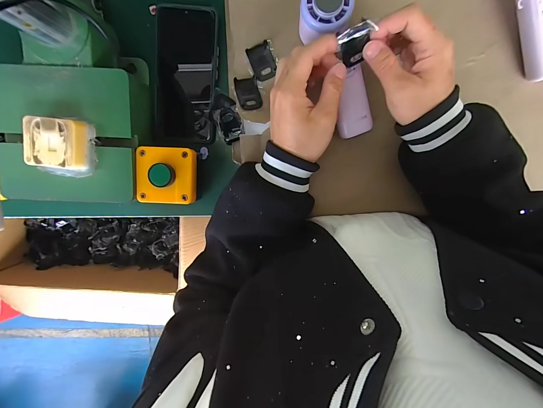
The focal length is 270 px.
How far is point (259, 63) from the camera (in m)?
0.33
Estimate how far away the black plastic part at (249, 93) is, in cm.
33.8
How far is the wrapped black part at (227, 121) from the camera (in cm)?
35.5
